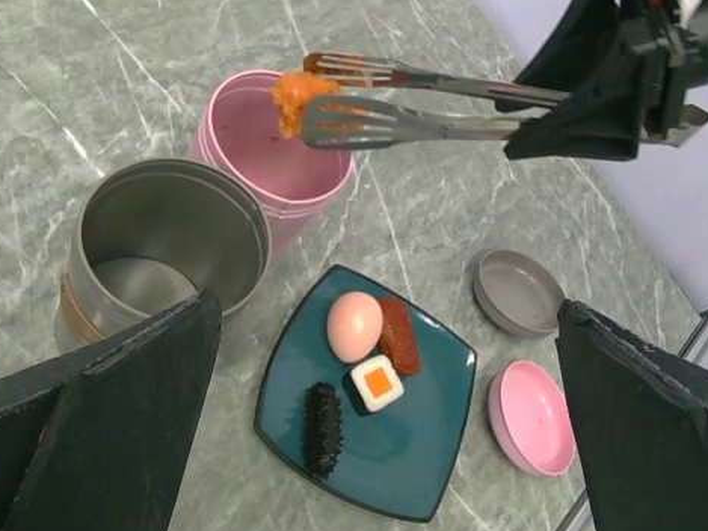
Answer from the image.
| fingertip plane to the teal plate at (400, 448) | 100 mm |
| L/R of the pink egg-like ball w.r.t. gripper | Left |
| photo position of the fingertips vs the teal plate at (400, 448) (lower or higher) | Higher |
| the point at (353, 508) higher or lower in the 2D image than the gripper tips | Lower |
